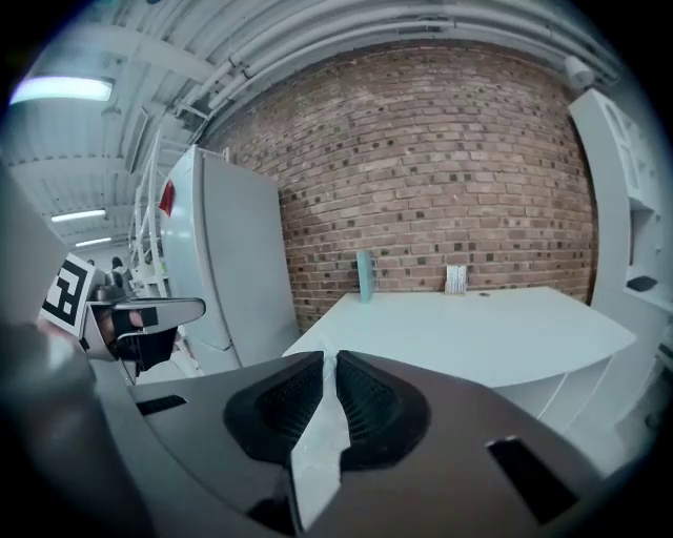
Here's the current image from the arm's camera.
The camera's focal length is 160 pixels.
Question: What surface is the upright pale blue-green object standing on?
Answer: It is standing on a white tabletop.

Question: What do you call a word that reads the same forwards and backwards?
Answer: A palindrome

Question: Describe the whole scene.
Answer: A wide-angle view from a gripper shows a mostly empty white table in front of a brick wall. A tall white fridge-like unit stands to the left, and a white shelving unit is on the right. Pipes and strip lights run along the ceiling, and another gripper is visible at the left.

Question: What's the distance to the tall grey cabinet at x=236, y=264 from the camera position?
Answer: 24.4 inches

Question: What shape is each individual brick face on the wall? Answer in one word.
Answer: Rectangular

